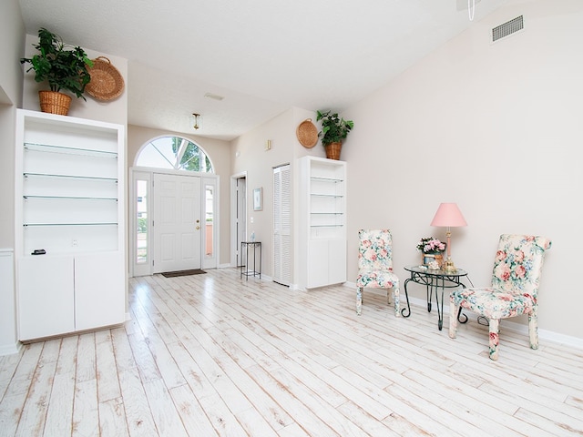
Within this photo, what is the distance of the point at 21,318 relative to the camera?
8.27 ft

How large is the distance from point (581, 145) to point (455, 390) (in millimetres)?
2360

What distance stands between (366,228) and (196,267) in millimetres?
3875

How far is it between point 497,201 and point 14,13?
4729mm

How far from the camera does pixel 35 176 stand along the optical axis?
2.76m

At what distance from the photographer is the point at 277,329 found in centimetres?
301

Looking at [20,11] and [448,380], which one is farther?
[20,11]

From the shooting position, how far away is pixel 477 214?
322cm

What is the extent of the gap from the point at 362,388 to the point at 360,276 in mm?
1642

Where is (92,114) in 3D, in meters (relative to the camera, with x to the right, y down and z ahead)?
(-2.08, -1.09, 3.05)

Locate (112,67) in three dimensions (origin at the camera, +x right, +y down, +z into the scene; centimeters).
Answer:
(-191, -161, 311)

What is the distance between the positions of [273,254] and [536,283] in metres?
3.61

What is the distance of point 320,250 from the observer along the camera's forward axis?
4.55 m

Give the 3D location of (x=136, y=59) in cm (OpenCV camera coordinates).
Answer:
(-177, -182, 332)

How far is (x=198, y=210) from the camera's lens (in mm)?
6387

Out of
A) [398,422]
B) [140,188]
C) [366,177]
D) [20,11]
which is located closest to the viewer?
[398,422]

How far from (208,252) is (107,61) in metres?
4.25

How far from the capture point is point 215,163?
661cm

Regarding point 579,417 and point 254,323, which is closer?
point 579,417

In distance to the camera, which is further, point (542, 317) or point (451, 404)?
point (542, 317)

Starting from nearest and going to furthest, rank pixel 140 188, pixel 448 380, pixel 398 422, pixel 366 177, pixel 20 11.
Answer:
1. pixel 398 422
2. pixel 448 380
3. pixel 20 11
4. pixel 366 177
5. pixel 140 188

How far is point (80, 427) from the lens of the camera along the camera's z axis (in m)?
1.59

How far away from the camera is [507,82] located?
2.98 m
